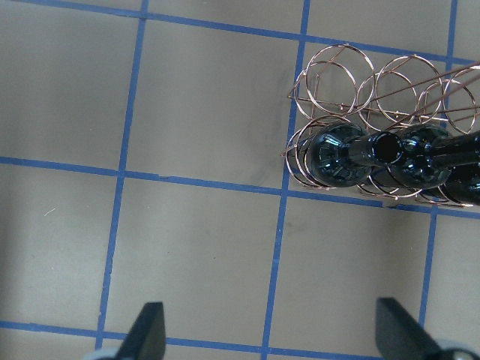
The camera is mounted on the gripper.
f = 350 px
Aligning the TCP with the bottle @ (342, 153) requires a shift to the right.
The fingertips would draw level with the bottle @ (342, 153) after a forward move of 19.3 centimeters.
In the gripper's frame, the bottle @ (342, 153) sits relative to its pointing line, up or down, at 6.8 centimeters up.
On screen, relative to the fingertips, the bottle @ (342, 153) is higher.
